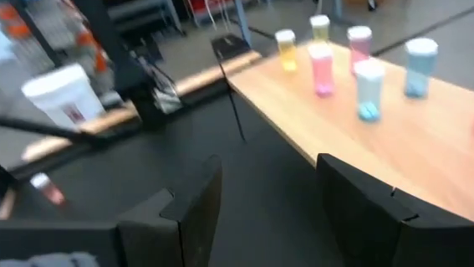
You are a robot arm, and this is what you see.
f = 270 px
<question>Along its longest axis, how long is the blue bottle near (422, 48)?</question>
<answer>It's about 6.7cm long.</answer>
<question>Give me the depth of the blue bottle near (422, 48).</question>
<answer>27.9cm or so.</answer>
